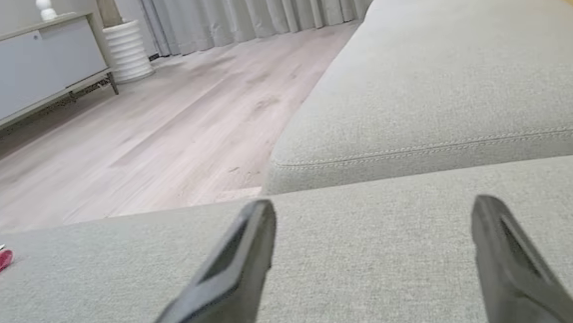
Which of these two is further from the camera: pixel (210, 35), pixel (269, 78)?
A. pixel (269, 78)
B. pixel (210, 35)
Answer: B
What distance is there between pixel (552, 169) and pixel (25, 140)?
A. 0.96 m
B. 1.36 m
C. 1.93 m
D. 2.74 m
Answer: D
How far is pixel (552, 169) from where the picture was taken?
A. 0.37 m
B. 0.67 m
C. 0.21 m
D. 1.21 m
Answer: A
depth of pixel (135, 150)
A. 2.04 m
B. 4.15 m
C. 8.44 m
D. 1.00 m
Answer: A
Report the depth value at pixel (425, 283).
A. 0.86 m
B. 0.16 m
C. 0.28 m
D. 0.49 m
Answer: C
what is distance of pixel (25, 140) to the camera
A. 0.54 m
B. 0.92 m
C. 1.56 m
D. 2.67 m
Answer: D
